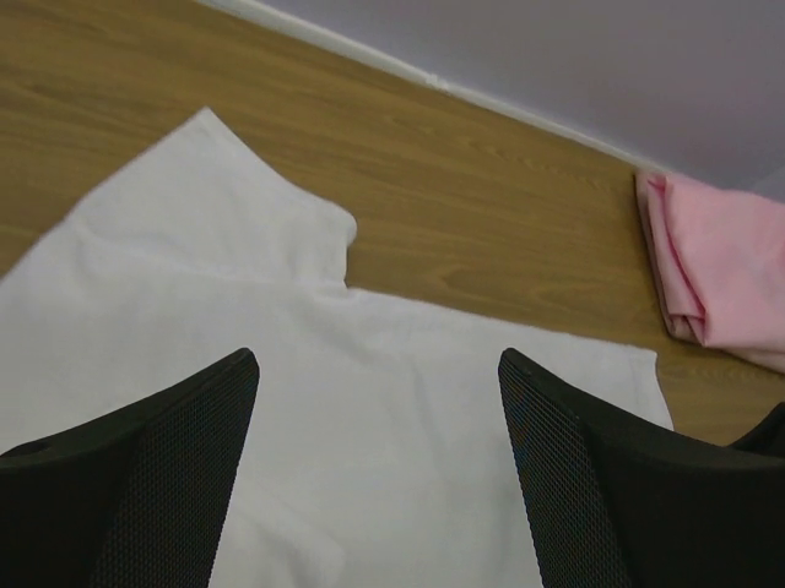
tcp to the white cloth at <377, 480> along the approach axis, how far Only counting the approach direction, the white cloth at <377, 480> is forward of the fingertip plane by 1.2 inches.
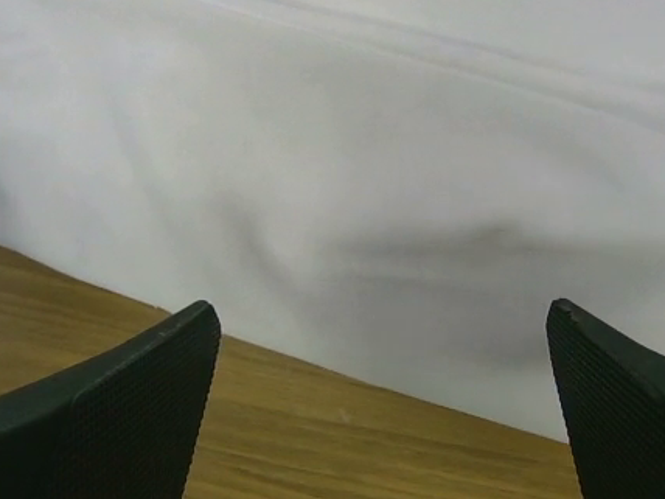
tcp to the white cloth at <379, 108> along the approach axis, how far Only counting the approach direction, the white cloth at <379, 108> is forward of the fingertip plane by 2.5 inches.
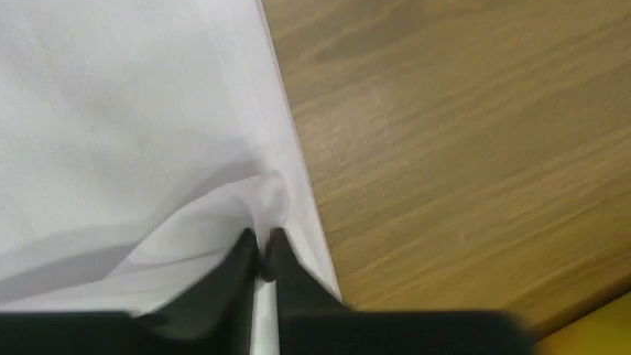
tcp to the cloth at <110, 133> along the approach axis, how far Only counting the approach direction, the cloth at <110, 133> is forward of the fingertip plane by 1.1 inches.
